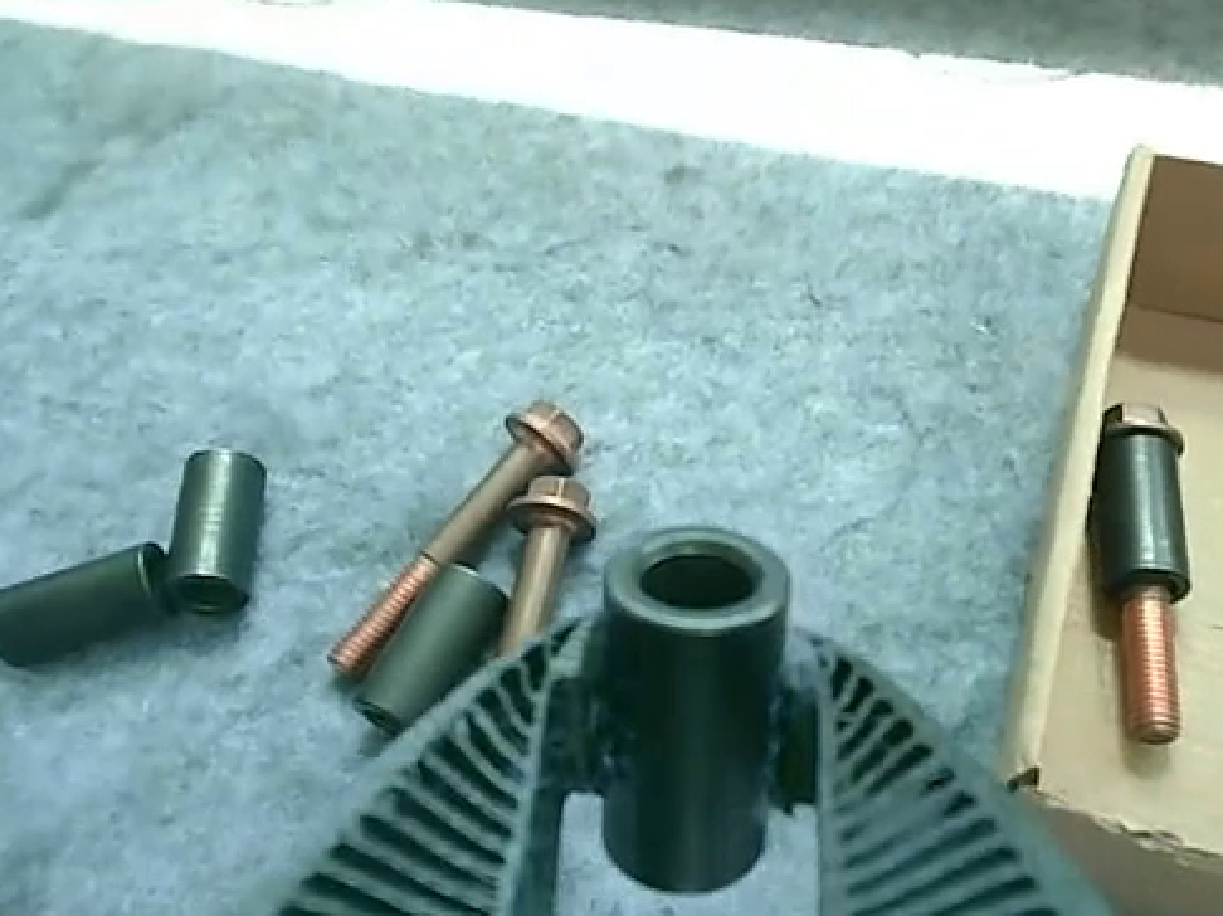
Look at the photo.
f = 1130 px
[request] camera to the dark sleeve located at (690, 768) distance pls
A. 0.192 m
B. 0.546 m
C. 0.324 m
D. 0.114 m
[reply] D
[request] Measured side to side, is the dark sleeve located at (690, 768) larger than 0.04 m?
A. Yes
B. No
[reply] B
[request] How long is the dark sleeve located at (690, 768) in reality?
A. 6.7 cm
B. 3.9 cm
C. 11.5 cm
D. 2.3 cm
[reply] B
